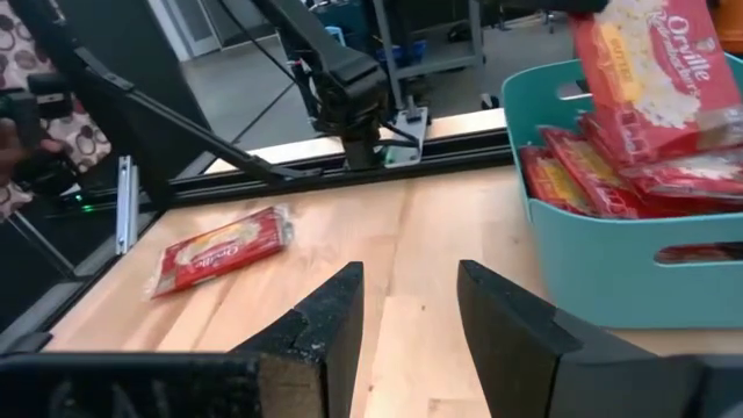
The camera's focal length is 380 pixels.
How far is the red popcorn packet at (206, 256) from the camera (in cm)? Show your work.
Real span ≈ 18.6 cm
Edges: (152, 278), (289, 224)
Span in pixels = √((289 - 152)² + (278 - 224)²) = 147 px
Distance = focal length · real span / span in pixels = 380 · 18.6 / 147 = 48.1 cm
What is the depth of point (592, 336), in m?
0.063
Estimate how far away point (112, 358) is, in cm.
3.5
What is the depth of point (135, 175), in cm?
58.3
